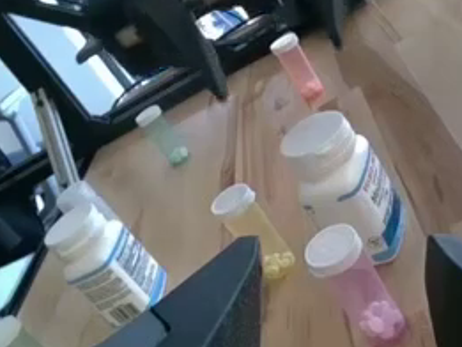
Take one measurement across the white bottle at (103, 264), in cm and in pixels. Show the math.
True size ~ 5.0 cm
Edge pixels: (78, 289), (132, 236)
Apparent size = sqrt((132 - 78)**2 + (289 - 236)**2) = 76 px
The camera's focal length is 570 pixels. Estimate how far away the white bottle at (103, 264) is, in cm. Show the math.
Distance = focal length * true size / apparent size = 570 * 5.0 / 76 = 37.5 cm
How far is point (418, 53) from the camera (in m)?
0.51
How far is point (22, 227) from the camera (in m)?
1.64
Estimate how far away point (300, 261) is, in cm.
36.7
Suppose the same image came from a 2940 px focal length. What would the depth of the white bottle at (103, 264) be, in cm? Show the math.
Distance = focal length * true size / apparent size = 2940 * 5.0 / 76 = 193.4 cm
